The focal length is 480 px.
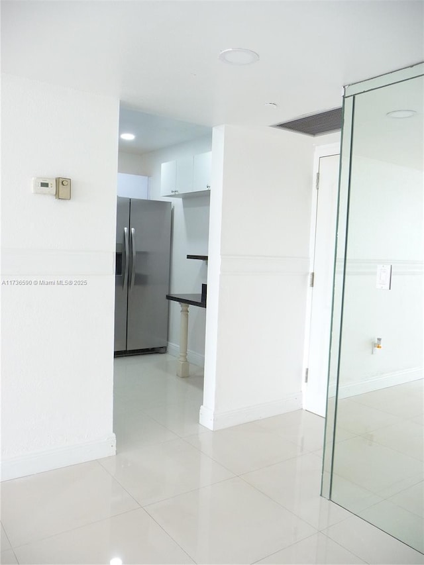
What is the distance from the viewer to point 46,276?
262 cm

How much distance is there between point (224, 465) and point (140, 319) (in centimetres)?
272

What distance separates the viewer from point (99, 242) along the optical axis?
110 inches

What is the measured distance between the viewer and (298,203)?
3742mm

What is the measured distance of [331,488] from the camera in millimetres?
2523

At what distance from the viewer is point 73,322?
2740mm

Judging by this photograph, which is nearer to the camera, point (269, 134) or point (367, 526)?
point (367, 526)

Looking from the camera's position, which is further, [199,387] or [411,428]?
[199,387]

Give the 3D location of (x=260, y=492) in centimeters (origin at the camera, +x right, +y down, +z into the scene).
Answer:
(26, 112, 257)

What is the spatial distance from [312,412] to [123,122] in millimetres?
3082

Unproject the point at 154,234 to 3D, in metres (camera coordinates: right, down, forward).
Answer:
(-0.64, -0.53, 5.38)

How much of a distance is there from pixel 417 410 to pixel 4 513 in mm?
1940

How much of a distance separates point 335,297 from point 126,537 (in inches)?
58.4

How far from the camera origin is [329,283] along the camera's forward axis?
3703mm

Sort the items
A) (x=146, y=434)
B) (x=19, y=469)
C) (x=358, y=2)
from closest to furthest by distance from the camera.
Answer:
1. (x=358, y=2)
2. (x=19, y=469)
3. (x=146, y=434)

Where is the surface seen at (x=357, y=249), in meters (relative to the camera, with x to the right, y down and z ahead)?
(0.71, -0.16, 2.35)

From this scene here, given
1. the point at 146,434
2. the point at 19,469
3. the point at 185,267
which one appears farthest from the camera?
the point at 185,267

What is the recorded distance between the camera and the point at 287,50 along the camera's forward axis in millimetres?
2006

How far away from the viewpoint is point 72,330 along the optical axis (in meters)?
2.74

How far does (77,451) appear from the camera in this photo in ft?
9.17

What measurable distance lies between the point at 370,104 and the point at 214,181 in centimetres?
132

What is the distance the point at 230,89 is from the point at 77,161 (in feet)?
3.03
